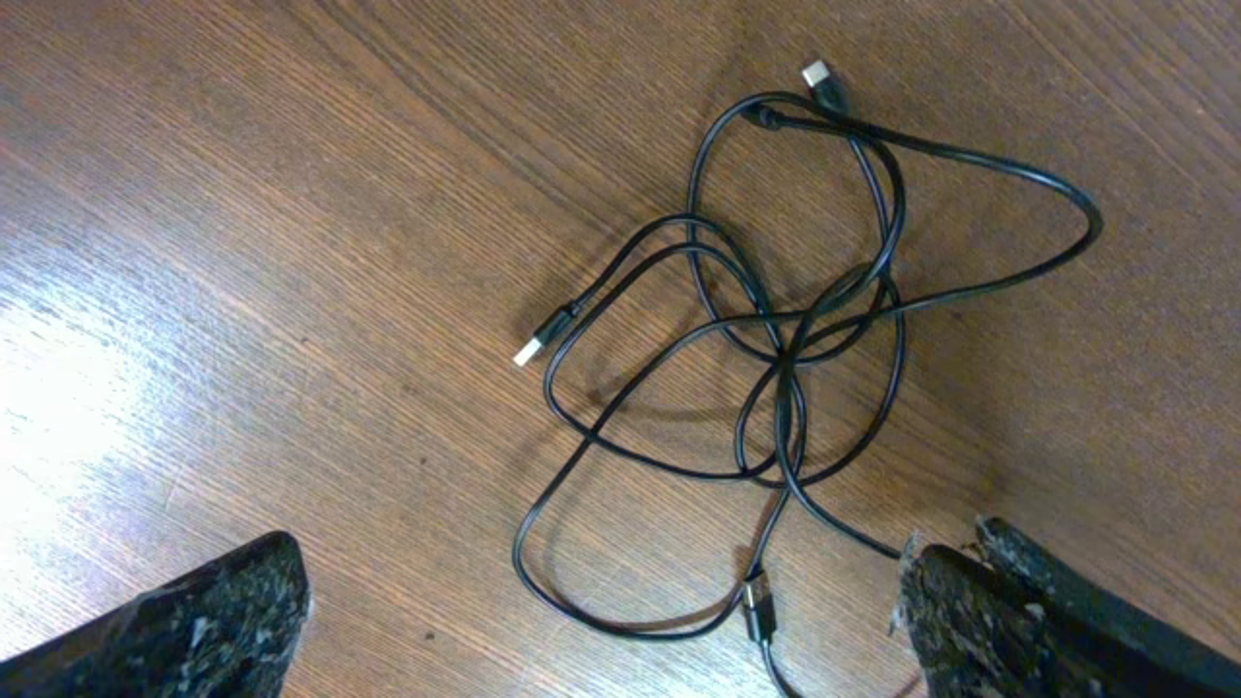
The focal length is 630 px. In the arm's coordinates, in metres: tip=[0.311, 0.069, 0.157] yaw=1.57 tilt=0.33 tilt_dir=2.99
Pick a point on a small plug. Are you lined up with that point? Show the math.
Small plug: at (557, 320)
Where the gripper would land: (599, 380)
Gap right in the picture ≈ -0.017 m
Gap up in the picture ≈ 0.024 m
Picture right, in the arm's axes = (cos(yaw), sin(yaw)) = (cos(1.57), sin(1.57)) = (0.001, 1.000)
Picture up, in the arm's axes = (-sin(yaw), cos(yaw)) = (-1.000, 0.001)
Move = gap right * picture right + gap up * picture up = -0.017 * (0.001, 1.000) + 0.024 * (-1.000, 0.001) = (-0.024, -0.017) m
Goal = tip + move = (0.311, 0.069) + (-0.024, -0.017) = (0.287, 0.052) m
Distance to move = sqrt((-0.024)^2 + (-0.017)^2) = 0.029 m
Lined up (within 0.02 m)? 0.029 >= 0.02, so no
